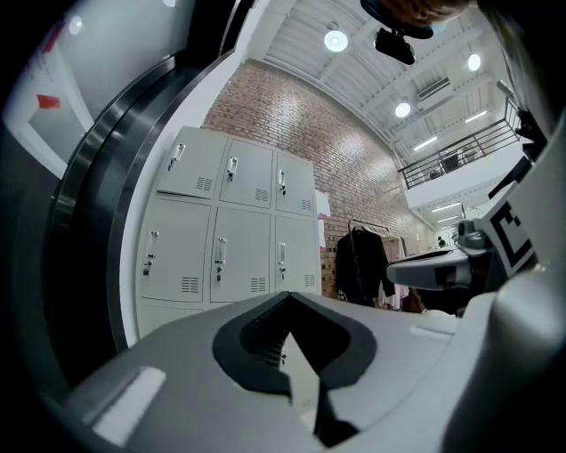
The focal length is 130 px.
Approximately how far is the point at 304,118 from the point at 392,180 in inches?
108.04

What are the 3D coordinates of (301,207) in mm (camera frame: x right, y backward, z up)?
(108, -787, 111)

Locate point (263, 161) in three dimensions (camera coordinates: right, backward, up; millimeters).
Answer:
(-115, -749, 388)

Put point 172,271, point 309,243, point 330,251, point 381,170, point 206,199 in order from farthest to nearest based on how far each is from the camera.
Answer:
point 381,170, point 330,251, point 309,243, point 206,199, point 172,271

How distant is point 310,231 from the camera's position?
2.545ft

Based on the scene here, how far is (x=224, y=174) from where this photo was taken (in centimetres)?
62.6

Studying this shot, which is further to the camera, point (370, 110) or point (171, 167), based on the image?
point (370, 110)

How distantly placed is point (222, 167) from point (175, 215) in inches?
13.00

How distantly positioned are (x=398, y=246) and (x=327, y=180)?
1.167 m

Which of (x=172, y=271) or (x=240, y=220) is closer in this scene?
(x=172, y=271)

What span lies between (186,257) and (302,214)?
62.5 cm

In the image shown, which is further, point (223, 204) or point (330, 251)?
point (330, 251)

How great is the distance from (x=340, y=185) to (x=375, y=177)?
1343 millimetres

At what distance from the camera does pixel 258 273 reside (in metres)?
0.590

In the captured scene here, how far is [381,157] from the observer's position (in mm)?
2822

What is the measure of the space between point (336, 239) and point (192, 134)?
151.9cm

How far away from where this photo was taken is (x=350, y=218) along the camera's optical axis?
5.276 feet

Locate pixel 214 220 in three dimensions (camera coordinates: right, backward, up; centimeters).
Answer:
(-30.7, -56.0, 2.7)

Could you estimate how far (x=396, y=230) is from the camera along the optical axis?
221.8cm

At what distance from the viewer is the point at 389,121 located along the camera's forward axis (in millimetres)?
2994

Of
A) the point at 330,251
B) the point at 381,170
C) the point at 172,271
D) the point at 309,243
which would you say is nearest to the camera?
the point at 172,271

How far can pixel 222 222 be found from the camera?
1.885 ft

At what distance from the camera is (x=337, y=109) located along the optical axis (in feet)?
8.271
